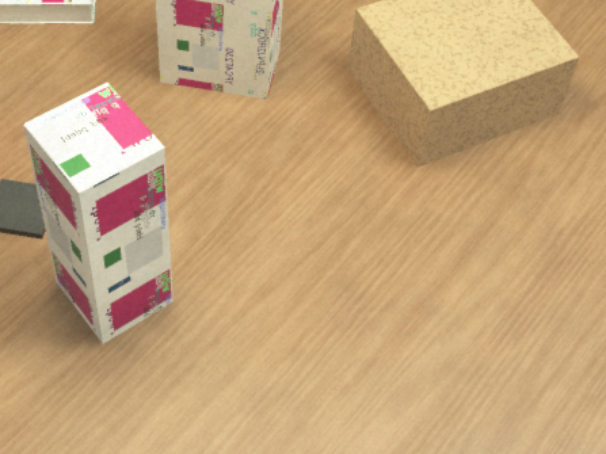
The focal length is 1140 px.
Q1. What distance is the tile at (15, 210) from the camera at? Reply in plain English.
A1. The tile at (15, 210) sits about 37 inches away.

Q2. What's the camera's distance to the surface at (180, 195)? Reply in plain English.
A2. Depth: 38 inches.

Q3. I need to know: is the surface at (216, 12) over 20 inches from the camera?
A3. Yes

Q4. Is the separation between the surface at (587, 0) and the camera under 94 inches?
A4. Yes

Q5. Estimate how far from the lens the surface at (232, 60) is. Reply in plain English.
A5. It's roughly 40 inches from the lens.

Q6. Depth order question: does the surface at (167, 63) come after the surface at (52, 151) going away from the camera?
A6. Yes

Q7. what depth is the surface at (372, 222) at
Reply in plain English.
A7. 38 inches or so.

